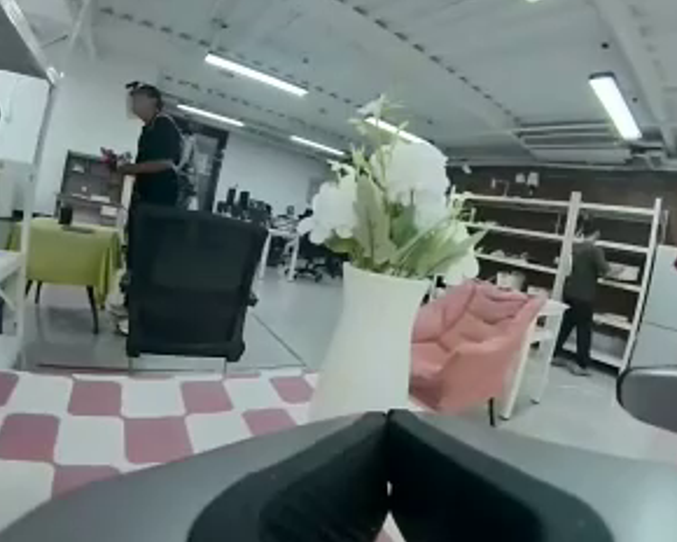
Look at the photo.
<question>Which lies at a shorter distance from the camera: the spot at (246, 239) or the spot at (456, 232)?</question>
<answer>The spot at (456, 232).</answer>
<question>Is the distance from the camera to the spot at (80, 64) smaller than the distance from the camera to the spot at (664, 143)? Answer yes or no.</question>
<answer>No.</answer>
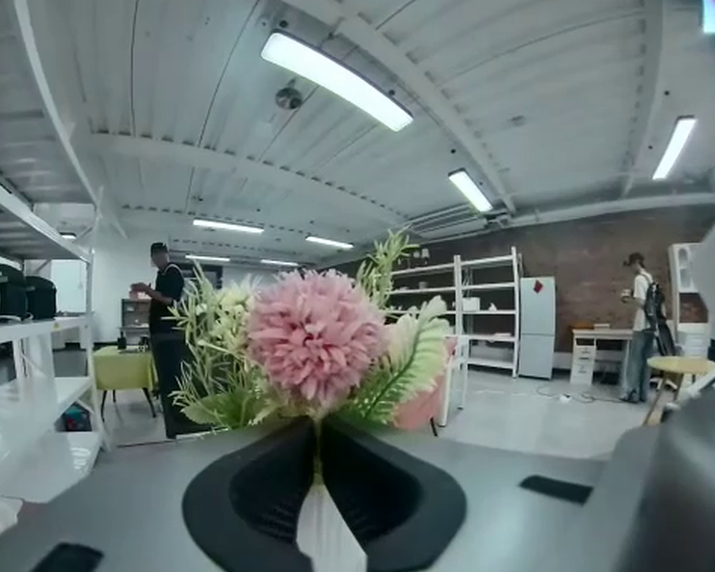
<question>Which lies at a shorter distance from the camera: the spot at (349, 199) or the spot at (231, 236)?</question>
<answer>The spot at (349, 199).</answer>
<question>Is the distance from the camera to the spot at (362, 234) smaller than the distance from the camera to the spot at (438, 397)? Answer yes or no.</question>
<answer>No.</answer>
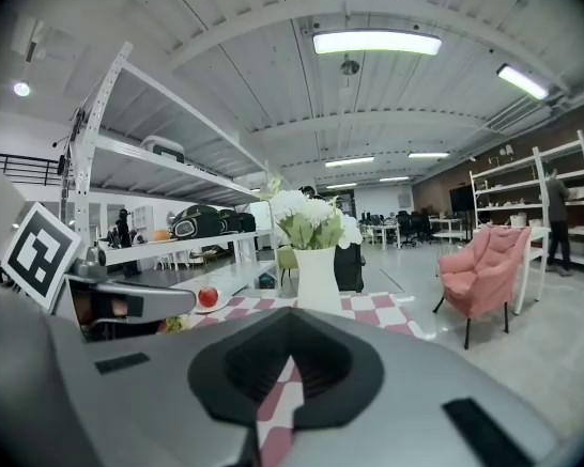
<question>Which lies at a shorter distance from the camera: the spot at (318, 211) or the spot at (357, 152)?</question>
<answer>The spot at (318, 211).</answer>
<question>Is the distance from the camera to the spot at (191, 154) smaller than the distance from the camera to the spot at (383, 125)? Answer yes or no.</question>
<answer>Yes.</answer>
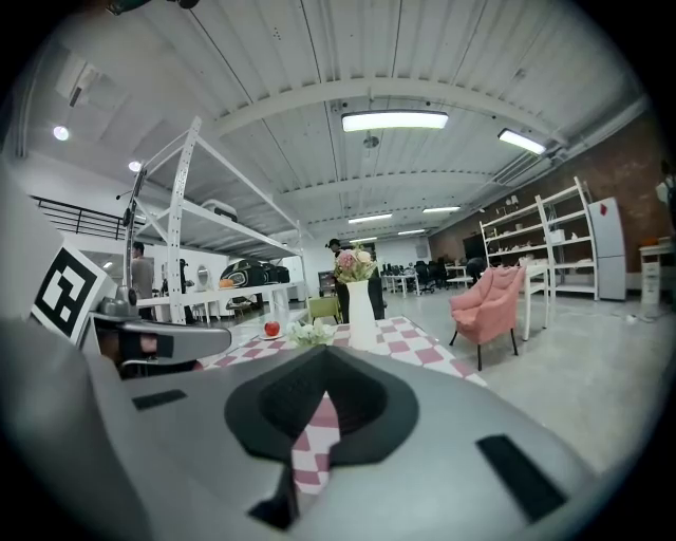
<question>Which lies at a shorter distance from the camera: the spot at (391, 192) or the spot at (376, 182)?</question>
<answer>The spot at (376, 182).</answer>
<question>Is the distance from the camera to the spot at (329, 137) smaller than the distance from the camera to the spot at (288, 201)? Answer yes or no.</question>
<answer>Yes.</answer>
